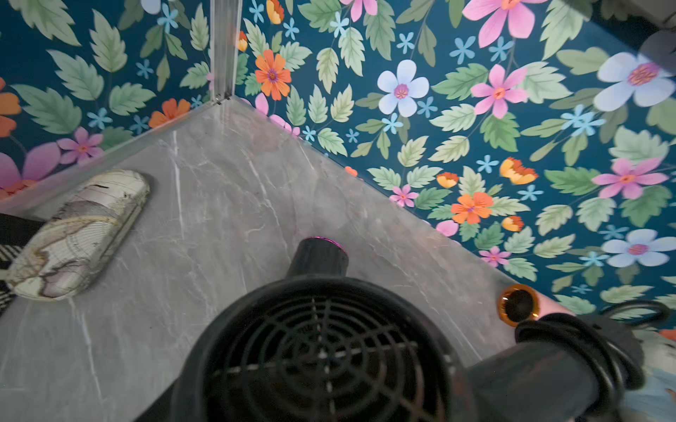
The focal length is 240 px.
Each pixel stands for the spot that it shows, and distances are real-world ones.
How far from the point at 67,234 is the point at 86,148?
19.9 centimetres

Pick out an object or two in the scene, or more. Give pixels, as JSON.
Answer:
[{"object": "black hair dryer", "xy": [321, 350]}]

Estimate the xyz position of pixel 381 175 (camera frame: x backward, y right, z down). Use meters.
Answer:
(-0.526, 0.122, -0.077)

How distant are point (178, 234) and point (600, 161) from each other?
0.64 m

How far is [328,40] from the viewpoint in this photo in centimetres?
41.8

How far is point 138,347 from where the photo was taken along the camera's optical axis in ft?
0.80

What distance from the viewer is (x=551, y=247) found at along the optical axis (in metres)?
0.48

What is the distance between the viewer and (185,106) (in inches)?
19.21

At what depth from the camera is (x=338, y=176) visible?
0.50m

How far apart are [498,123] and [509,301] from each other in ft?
1.02

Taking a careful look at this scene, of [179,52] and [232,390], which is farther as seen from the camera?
[179,52]

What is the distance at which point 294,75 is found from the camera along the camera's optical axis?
1.558ft

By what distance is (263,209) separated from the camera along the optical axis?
1.285ft

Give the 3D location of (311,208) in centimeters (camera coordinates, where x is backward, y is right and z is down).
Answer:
(-43.1, -2.8, -0.6)

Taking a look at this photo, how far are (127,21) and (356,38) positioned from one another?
1.110 feet

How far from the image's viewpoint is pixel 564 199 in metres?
0.42

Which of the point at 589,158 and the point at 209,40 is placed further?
the point at 209,40

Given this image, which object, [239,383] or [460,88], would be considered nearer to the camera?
[239,383]
